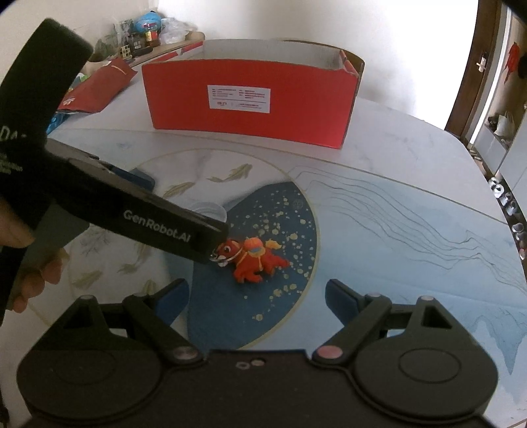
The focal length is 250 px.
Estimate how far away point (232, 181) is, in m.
0.255
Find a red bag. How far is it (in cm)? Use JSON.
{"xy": [94, 94], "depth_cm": 42.1}
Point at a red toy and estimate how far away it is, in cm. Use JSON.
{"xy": [251, 257], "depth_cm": 17.9}
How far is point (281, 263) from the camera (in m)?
0.180
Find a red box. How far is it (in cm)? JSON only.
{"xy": [280, 90], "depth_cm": 25.4}
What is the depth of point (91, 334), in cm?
5.4
